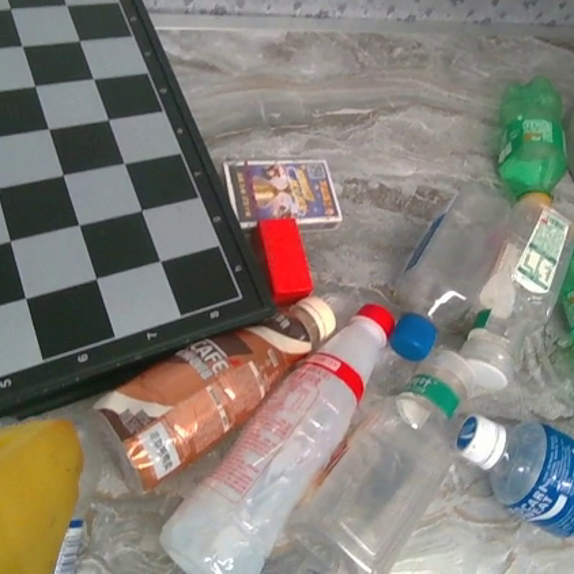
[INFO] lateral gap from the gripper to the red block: Left: 43 mm.
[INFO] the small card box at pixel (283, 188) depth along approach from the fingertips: 338 mm.
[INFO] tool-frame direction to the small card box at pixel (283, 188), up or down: Down.
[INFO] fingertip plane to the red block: 277 mm.
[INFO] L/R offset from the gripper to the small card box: Left: 48 mm.
